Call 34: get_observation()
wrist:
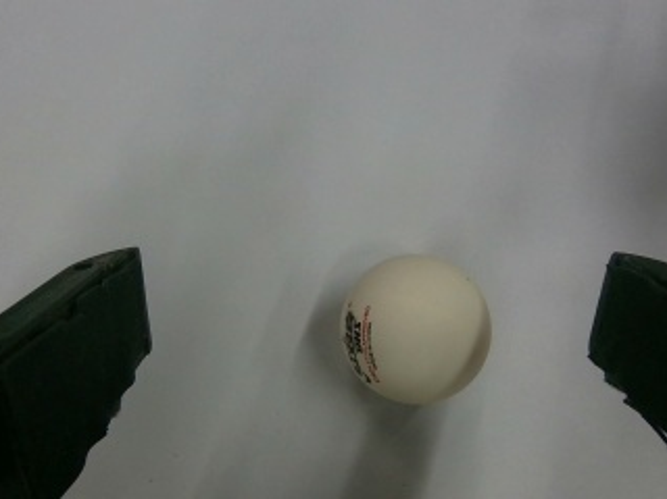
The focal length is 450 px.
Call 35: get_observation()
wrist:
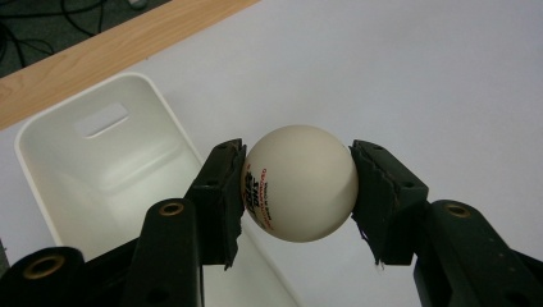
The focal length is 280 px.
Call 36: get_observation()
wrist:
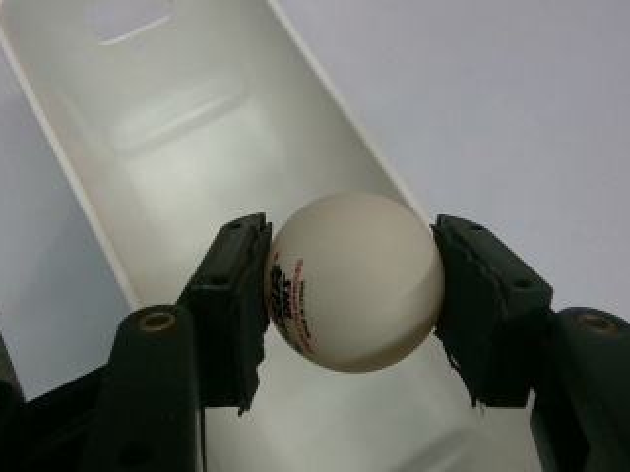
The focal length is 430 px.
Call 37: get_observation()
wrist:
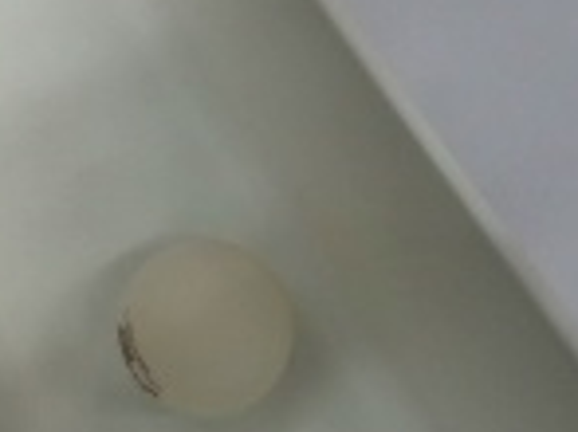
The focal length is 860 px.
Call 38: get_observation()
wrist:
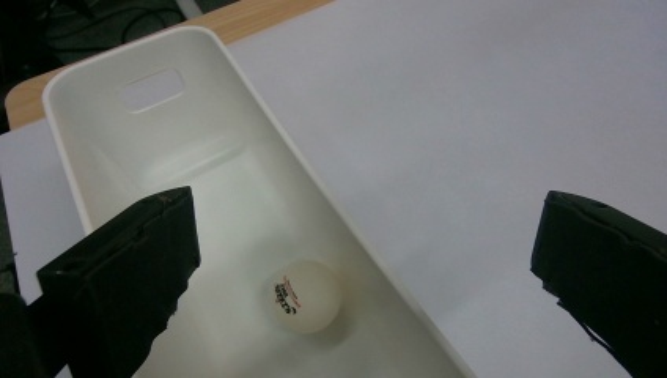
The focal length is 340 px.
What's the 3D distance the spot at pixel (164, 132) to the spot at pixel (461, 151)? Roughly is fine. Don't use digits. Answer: twenty-three centimetres
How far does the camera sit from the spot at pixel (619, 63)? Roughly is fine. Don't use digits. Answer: thirty-two centimetres
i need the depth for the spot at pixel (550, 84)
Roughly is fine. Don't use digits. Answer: thirty-one centimetres
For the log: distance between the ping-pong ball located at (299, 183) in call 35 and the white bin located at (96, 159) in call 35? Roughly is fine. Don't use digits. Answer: twenty-four centimetres
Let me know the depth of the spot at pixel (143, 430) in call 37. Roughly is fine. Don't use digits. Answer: twenty-two centimetres
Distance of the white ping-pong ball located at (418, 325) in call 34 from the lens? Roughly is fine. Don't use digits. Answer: eleven centimetres
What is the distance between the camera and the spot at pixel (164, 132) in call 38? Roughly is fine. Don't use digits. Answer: twenty-five centimetres
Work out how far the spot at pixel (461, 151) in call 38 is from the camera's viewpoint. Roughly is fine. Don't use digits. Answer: twenty-seven centimetres
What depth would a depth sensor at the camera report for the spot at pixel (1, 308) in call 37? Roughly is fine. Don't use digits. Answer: twenty-two centimetres
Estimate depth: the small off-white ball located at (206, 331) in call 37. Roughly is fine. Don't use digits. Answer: twenty-two centimetres
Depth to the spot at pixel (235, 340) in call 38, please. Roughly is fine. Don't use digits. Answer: twenty-one centimetres
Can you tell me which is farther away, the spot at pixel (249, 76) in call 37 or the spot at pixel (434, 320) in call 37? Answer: the spot at pixel (249, 76) in call 37
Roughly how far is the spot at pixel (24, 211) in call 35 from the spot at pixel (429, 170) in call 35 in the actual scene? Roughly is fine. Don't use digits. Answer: thirty-nine centimetres
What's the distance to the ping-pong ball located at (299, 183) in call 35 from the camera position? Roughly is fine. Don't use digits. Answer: seven centimetres
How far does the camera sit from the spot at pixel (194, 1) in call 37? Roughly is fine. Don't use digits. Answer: twenty-three centimetres
